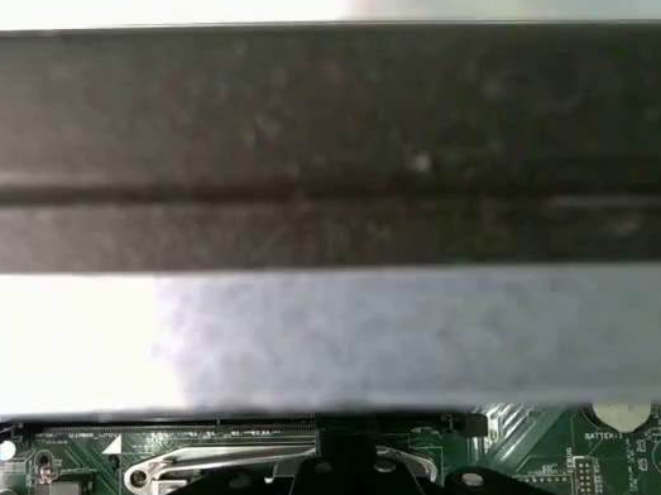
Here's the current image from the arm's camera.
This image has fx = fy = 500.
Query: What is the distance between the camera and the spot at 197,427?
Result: 6.4 inches or so.
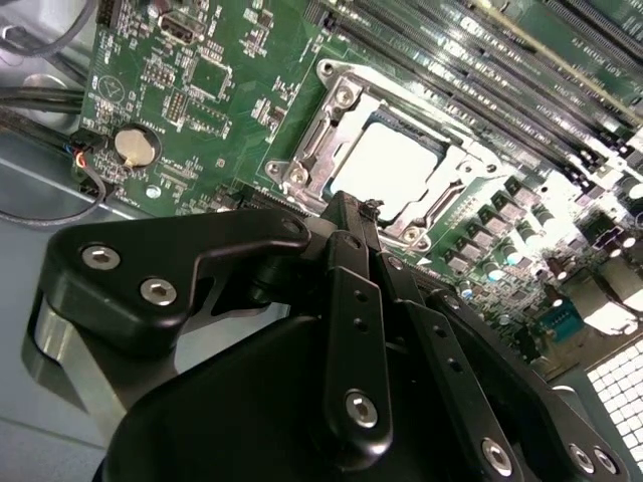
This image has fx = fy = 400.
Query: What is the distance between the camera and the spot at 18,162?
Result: 8.2 inches or so.
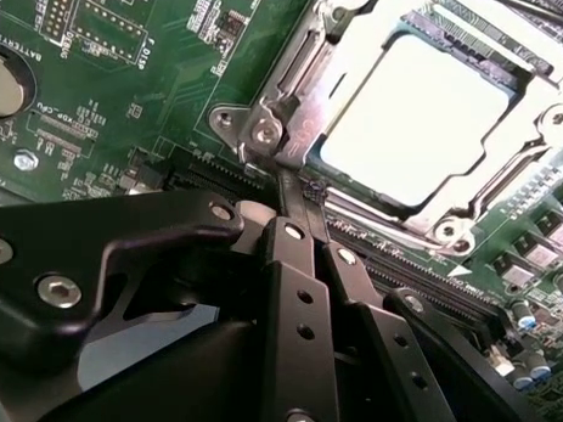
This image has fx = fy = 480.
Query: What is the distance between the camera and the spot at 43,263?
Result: 2.8 inches or so.
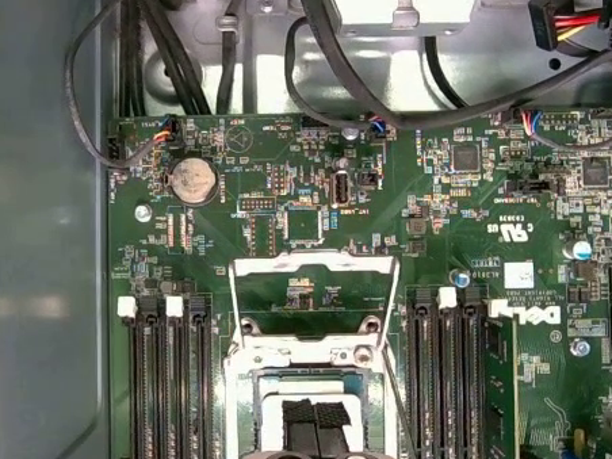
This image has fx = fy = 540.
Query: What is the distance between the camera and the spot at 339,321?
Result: 9.6 inches or so.
